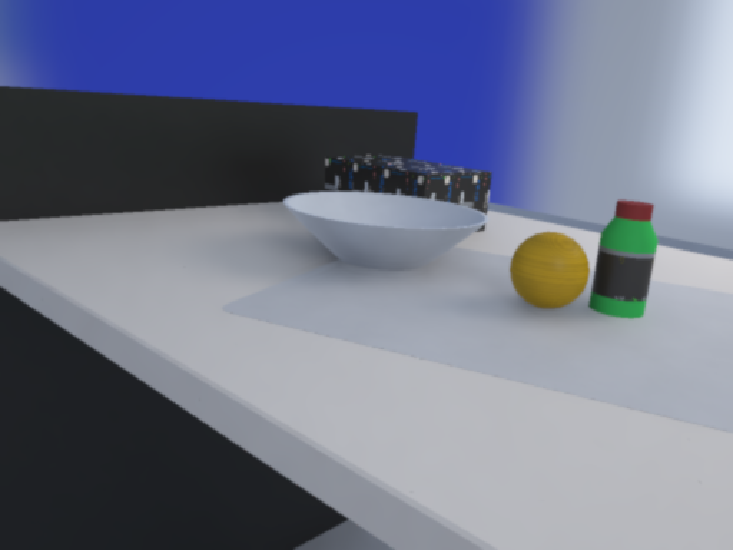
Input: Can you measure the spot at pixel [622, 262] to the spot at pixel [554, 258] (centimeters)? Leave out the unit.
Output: 6.4
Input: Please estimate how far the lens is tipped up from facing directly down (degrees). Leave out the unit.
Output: 75
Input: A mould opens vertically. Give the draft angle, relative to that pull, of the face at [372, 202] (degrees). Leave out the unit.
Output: 45
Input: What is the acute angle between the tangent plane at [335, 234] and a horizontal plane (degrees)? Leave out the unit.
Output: 43
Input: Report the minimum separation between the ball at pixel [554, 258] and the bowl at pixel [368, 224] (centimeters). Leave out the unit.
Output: 5.7
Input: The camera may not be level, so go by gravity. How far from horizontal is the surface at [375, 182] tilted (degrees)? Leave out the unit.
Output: 90
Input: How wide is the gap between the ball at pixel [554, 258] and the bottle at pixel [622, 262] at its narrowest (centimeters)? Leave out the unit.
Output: 1.1
